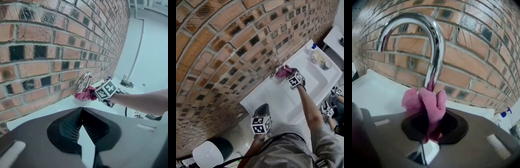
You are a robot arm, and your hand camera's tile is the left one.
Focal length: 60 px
<question>Estimate the true distance between the point at (x=111, y=29) and the faucet @ (x=89, y=79). Report lengths in centimeters. Leave out the unit.</question>
<answer>52.6</answer>
<question>Which is at a greater distance from the camera, the point at (x=111, y=29) or the point at (x=45, y=108)?</question>
<answer>point at (x=111, y=29)</answer>
<question>How far into the scene is the faucet @ (x=89, y=79), counting from the camera, in centimeters? Leave out the unit.</question>
<answer>37.9</answer>
